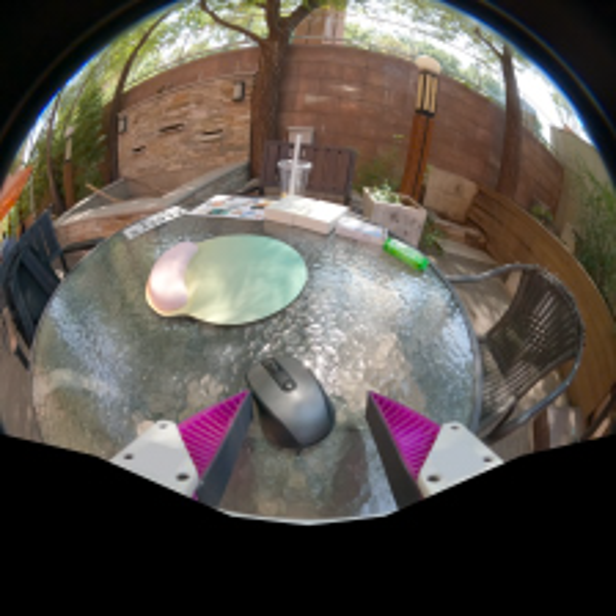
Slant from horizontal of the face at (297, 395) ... 6 deg
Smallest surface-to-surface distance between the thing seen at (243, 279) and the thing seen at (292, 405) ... 76 millimetres
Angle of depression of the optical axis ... 43 deg
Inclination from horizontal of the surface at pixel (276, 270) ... 2 deg
